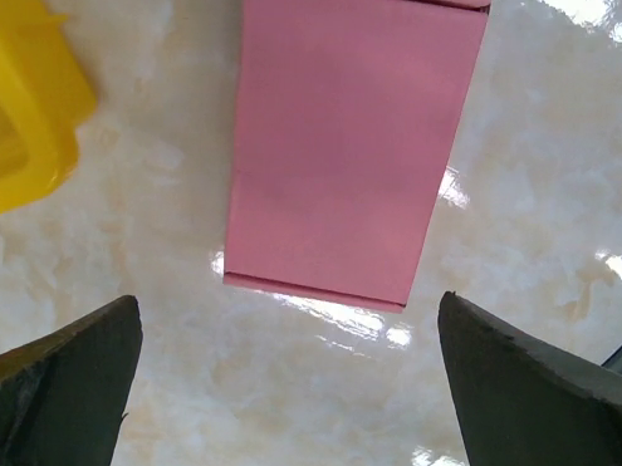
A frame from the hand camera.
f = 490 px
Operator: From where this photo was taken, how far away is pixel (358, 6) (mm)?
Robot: 162 millimeters.
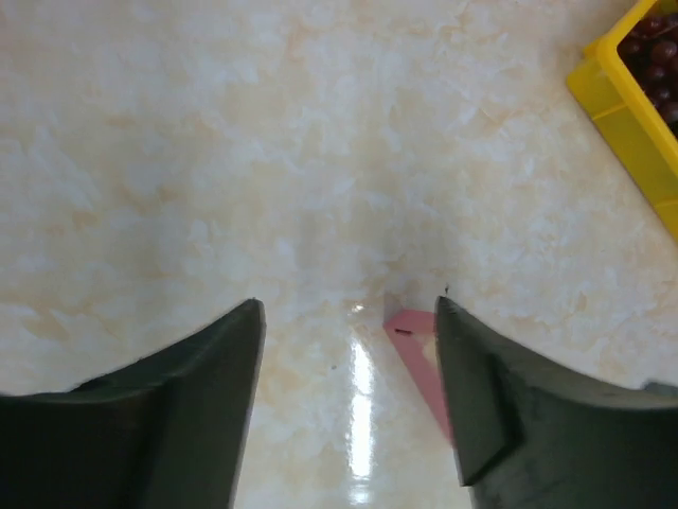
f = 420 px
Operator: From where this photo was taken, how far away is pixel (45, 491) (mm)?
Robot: 48 millimeters.
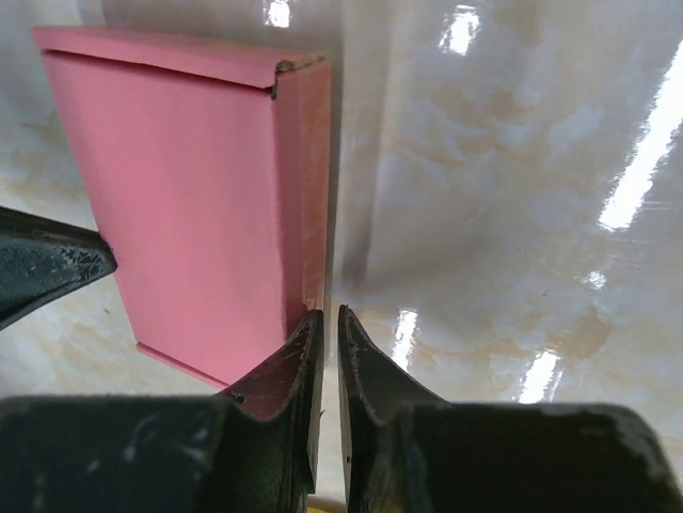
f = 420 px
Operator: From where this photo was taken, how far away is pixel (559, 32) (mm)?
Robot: 92 millimeters.
